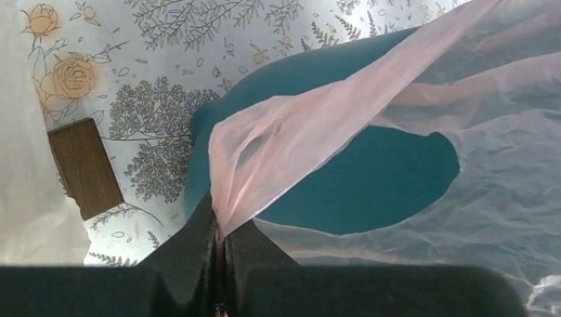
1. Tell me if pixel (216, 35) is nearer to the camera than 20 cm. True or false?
False
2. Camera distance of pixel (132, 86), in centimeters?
Around 31.0 cm
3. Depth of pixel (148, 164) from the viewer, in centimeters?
Around 32.4 cm
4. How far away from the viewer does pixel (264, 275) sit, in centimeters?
Around 3.7 cm
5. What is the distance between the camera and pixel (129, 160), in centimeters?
Around 31.4 cm
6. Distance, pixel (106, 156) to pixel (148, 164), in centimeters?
Around 3.9 cm
